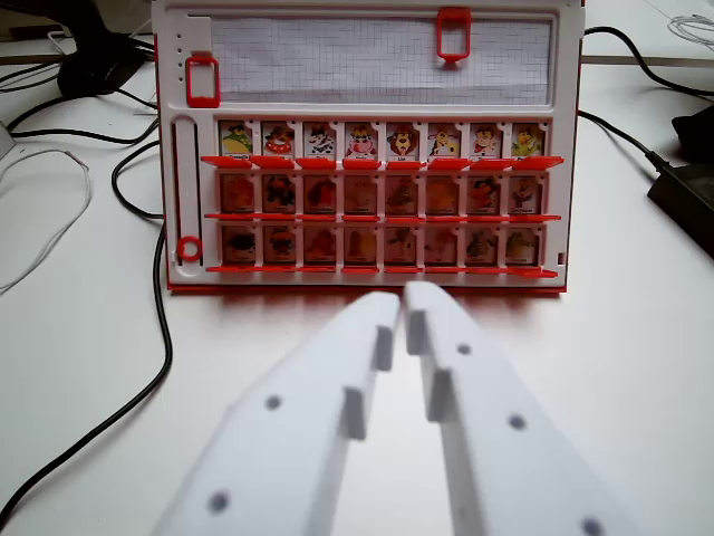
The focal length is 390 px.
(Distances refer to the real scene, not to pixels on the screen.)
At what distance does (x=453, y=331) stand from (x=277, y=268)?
219 millimetres

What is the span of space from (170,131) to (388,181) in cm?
16.5

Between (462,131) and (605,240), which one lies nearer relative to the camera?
(462,131)

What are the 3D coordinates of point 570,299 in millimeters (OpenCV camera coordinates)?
(164, 34, 303)

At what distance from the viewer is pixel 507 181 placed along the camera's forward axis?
0.292 metres

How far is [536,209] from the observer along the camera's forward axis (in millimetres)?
296

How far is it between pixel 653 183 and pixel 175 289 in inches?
17.99

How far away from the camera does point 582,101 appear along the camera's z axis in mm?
486

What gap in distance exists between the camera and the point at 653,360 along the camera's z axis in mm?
270

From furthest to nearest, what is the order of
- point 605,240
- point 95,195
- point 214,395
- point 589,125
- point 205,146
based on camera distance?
point 589,125 > point 95,195 > point 605,240 > point 205,146 > point 214,395

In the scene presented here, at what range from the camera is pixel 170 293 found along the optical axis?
307 mm

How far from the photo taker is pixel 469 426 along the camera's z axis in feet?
0.197

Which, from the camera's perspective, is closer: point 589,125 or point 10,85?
point 589,125

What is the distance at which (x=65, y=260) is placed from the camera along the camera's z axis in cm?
32.7

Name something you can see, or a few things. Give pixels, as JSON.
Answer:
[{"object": "black cable", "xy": [164, 326]}]

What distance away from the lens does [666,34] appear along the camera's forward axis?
606 millimetres

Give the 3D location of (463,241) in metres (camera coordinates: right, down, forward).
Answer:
(0.079, -0.012, 0.298)

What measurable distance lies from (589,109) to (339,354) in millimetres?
524
